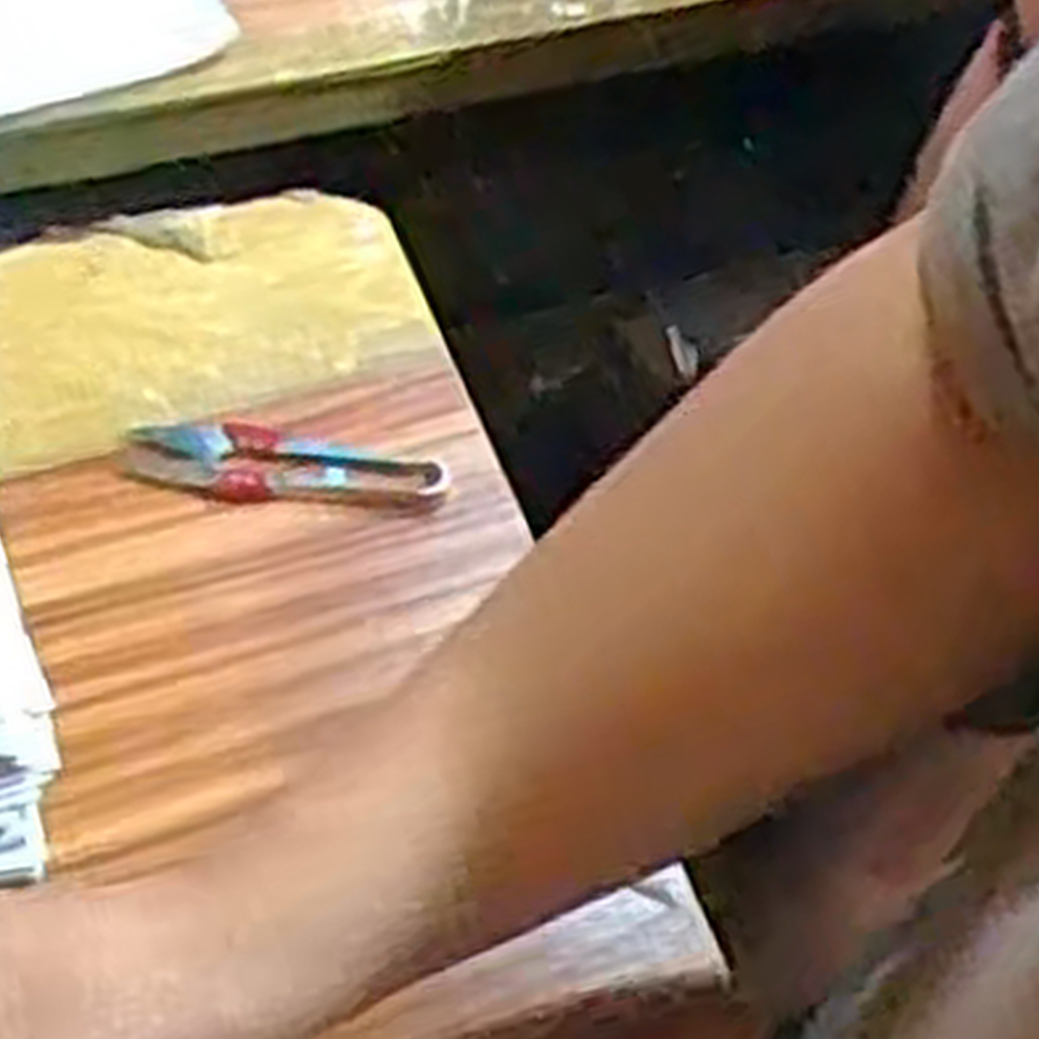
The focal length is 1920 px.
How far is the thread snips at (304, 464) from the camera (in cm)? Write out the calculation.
Opposite edges: (121, 449), (447, 495)
True span ≈ 10.5 cm
Span in the image = √((447 - 121)² + (495 - 449)²) = 329 px
Depth = focal length · true span / span in the image = 1920 · 10.5 / 329 = 61.3 cm
